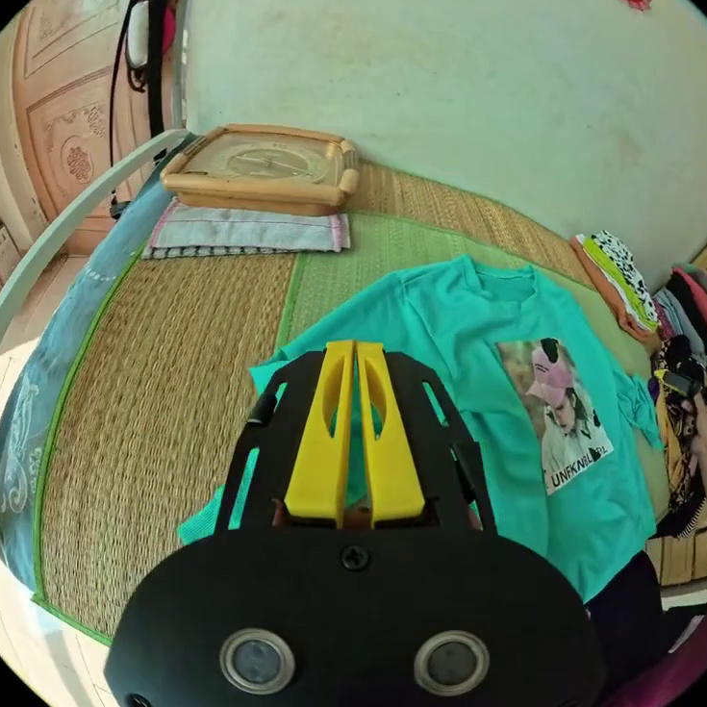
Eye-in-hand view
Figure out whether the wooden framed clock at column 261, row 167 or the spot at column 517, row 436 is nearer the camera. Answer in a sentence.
The spot at column 517, row 436 is the nearer one.
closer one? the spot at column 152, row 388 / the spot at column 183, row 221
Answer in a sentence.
The spot at column 152, row 388 is in front.
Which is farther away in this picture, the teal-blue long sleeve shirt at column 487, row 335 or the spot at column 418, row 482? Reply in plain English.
The teal-blue long sleeve shirt at column 487, row 335, by depth.
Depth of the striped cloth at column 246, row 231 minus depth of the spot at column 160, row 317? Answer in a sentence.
The gap is 8.4 cm.
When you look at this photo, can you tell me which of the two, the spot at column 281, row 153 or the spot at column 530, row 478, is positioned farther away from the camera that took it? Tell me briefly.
The spot at column 281, row 153.
